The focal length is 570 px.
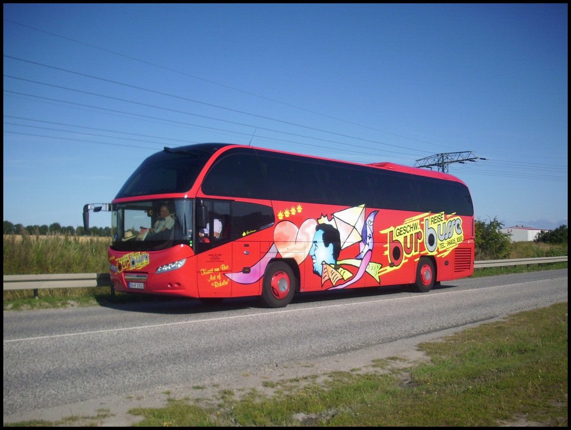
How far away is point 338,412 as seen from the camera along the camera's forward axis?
5648 mm

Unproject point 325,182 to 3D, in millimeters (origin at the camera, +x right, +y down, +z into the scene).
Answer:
(1155, -937, 16500)

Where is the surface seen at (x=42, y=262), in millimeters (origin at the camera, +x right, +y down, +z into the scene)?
(-7420, 1465, 17406)

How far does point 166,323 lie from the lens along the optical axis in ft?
38.4

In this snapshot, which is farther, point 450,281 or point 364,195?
point 450,281

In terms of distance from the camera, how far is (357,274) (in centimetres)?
1738

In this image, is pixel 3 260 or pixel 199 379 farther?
pixel 3 260

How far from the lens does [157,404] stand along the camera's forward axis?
595 cm

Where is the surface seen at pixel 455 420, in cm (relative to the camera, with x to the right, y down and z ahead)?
(153, 185, 512)

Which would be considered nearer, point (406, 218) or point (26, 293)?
point (26, 293)

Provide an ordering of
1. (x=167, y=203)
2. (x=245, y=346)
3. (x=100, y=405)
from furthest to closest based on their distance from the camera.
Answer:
(x=167, y=203) → (x=245, y=346) → (x=100, y=405)

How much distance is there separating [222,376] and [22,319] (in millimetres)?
6577

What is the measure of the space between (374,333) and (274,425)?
5.93 metres

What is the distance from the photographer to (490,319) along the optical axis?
12.7 metres

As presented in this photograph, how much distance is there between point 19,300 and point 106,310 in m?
2.61

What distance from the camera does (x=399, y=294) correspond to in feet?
63.1

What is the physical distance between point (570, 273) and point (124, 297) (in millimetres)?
12352

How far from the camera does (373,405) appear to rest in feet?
19.0

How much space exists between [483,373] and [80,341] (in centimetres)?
628

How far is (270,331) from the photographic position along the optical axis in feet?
36.0

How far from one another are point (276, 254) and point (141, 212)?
142 inches

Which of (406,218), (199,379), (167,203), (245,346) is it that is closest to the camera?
(199,379)

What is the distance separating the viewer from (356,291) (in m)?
20.6
